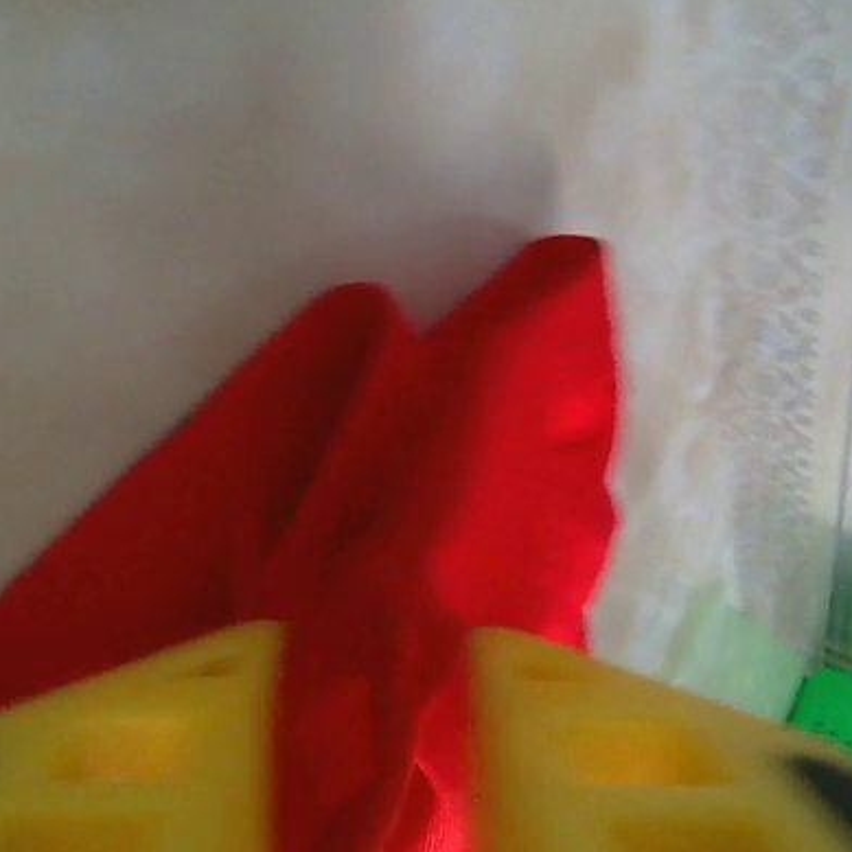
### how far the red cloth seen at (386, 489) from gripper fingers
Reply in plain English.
The red cloth seen at (386, 489) lies roughly 0.025 m from the fingertips.

